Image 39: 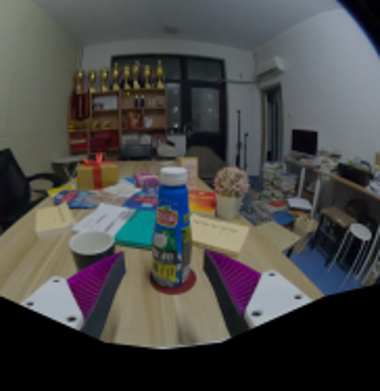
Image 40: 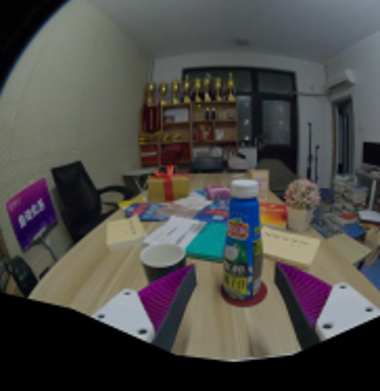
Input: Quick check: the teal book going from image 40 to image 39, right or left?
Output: left
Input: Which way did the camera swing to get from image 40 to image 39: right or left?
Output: right
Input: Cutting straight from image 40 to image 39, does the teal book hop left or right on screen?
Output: left
